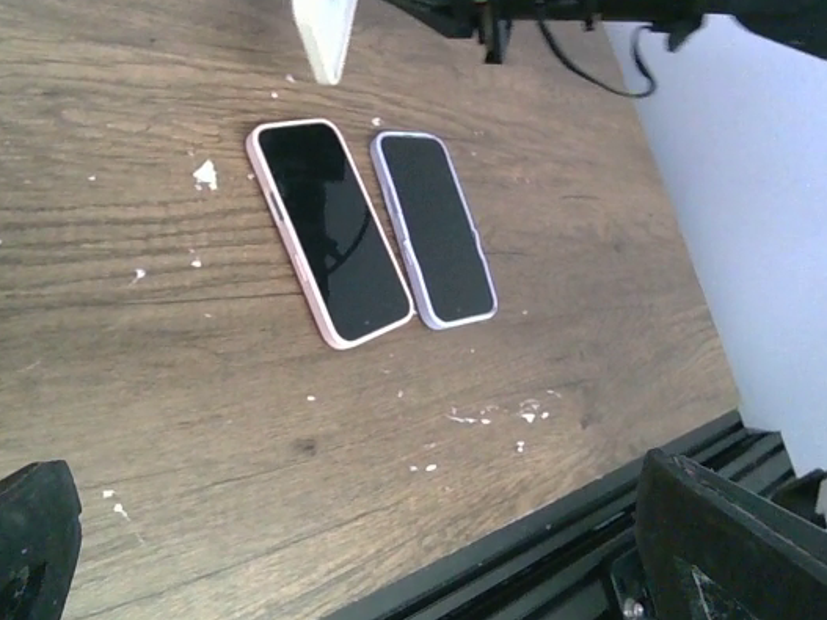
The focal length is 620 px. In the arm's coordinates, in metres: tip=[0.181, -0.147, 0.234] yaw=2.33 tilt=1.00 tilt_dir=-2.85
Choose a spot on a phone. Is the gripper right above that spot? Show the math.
Phone: at (349, 272)
Going straight down, the gripper lands at: (54, 525)
Error right in the image ~ 0.147 m
Error up in the image ~ 0.152 m
Image right, in the arm's axes = (cos(yaw), sin(yaw)) = (cos(2.33), sin(2.33)) = (-0.688, 0.725)
Image up, in the arm's axes = (-sin(yaw), cos(yaw)) = (-0.725, -0.688)
Move = error right * image right + error up * image up = 0.147 * (-0.688, 0.725) + 0.152 * (-0.725, -0.688) = (-0.211, 0.002) m
Goal = tip + move = (0.181, -0.147) + (-0.211, 0.002) = (-0.030, -0.145) m
Distance to move = sqrt((-0.211)**2 + 0.002**2) = 0.211 m
Lined up (within 0.02 m)? 0.211 >= 0.02, so no
